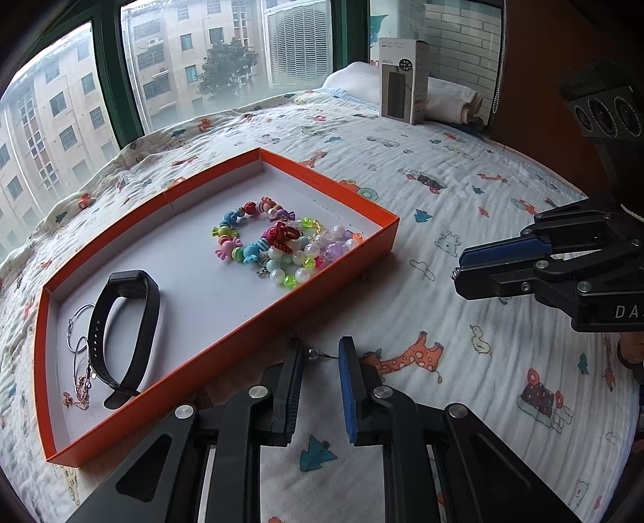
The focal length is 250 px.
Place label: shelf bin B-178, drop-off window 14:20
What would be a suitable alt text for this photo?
Black robot grippers reach towards an open box of bracelets and a black wristband near a window.
Check whether the distance from the camera to the point at pixel x=318, y=355 is below 96 millimeters.
No.
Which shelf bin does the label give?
B-178
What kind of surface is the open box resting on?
A white cloth printed with cartoon animals
Is it pixel x=168, y=349 or pixel x=231, y=76 that's closer to the camera?
Pixel x=168, y=349.
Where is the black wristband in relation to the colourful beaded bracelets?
It is to the left of the beaded bracelets, inside the same shallow box.
Depth reading at pixel x=432, y=336?
132 millimeters.
